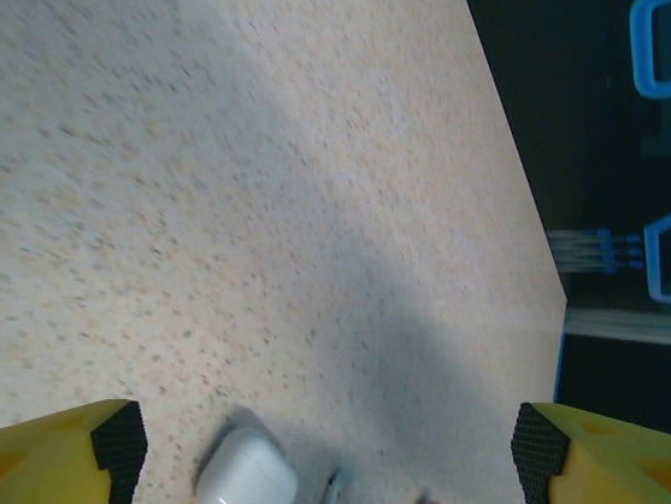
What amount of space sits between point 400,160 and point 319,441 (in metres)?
0.222

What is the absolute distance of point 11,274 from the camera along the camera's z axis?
0.521ft

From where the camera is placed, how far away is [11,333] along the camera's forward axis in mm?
159

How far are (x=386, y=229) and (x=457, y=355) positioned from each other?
19.2 centimetres

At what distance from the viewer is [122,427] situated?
84 mm

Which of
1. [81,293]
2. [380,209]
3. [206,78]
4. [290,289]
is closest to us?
[81,293]

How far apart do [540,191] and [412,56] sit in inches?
15.90

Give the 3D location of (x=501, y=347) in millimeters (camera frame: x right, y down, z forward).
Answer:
(213, 123, 606)

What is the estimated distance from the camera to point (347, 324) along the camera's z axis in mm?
325

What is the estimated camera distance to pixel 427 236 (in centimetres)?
42.5

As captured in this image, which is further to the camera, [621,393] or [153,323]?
[621,393]

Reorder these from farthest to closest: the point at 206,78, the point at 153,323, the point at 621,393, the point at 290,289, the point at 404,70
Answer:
the point at 621,393 > the point at 404,70 > the point at 290,289 > the point at 206,78 > the point at 153,323

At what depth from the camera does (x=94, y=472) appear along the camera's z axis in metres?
0.076

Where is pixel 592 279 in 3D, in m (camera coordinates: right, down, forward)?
(0.468, 0.050, 0.864)

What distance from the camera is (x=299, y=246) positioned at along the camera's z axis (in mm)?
284

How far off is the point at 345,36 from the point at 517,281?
1.522 ft

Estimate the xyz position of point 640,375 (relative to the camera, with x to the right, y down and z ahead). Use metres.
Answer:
(0.562, 0.228, 0.874)

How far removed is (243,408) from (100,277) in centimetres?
10.7

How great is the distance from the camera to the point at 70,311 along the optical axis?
0.575ft

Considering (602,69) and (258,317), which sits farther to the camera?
(602,69)

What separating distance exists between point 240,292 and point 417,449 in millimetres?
261

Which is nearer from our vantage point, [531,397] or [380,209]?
[380,209]

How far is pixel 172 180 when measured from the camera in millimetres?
211
